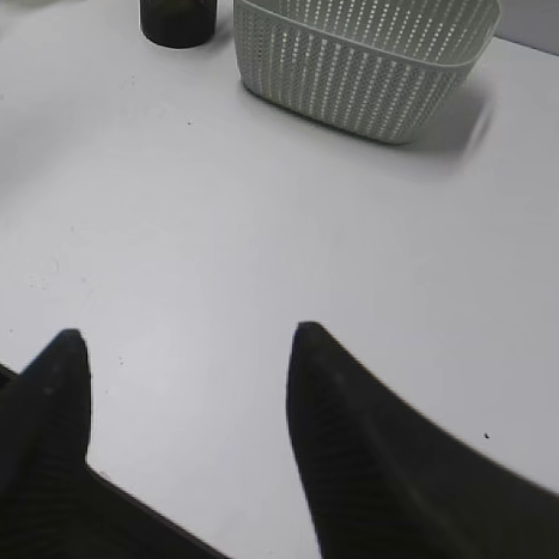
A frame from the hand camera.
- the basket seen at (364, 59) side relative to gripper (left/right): right
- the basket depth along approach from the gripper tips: 35.7 cm
